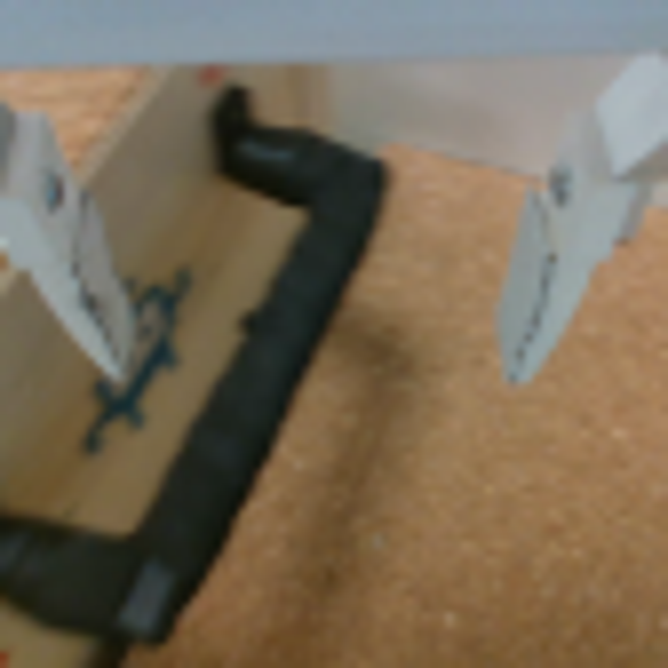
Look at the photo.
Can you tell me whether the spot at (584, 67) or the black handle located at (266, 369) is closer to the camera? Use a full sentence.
Of the spot at (584, 67) and the black handle located at (266, 369), the camera is closer to the black handle located at (266, 369).

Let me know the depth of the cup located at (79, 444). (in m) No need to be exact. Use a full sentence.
No cup in view, so I can't say.

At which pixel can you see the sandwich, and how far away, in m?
I can't answer that: there isn't a sandwich in the photo.

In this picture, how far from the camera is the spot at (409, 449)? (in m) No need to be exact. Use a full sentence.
The camera sees the spot at (409, 449) at a depth of 0.45 metres.

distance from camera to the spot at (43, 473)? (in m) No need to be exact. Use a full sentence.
Relative to the camera, the spot at (43, 473) sits at a depth of 0.35 metres.

